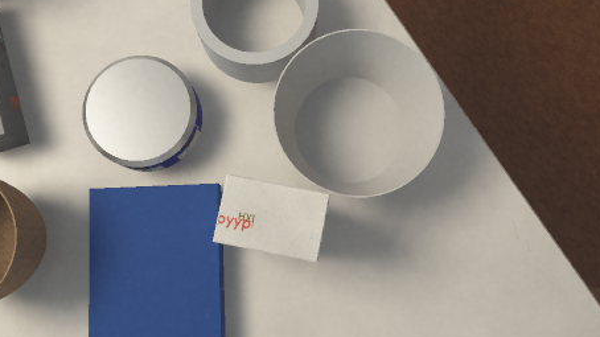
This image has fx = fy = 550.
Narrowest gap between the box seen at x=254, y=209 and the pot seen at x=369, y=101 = 0.4 centimeters
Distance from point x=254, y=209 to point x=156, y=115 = 12.4 centimeters
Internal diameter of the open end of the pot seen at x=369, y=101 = 11.4 centimeters
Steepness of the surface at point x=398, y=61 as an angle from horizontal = 76°
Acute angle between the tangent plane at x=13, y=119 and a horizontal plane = 90°
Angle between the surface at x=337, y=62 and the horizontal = 76°
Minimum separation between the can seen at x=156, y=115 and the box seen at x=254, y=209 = 4.9 centimeters
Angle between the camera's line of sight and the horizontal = 82°
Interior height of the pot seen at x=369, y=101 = 6.0 centimeters
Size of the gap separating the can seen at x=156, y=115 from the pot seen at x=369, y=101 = 6.4 centimeters
